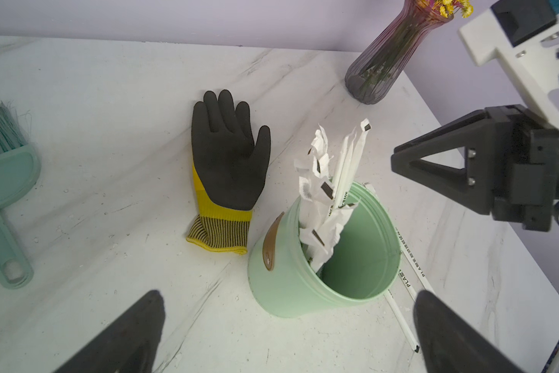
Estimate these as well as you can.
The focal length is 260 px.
**What is the Euclidean distance from the gripper fingertips to the mint-green storage container near (361, 270)? Answer in cm. Return JSON.**
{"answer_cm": 19.8}

**How far is the glove from my fingertips? Answer in cm. Return JSON.**
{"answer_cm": 29.7}

